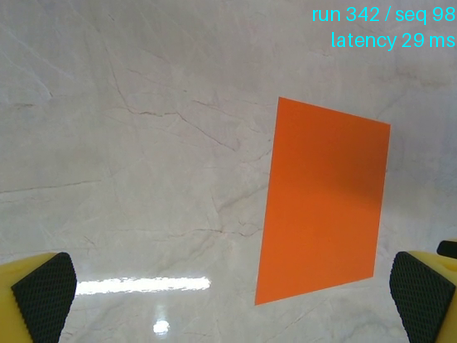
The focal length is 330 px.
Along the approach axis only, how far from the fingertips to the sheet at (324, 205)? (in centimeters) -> 21.0 centimeters from the fingertips.
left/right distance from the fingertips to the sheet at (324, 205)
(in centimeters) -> 10.0 centimeters right.
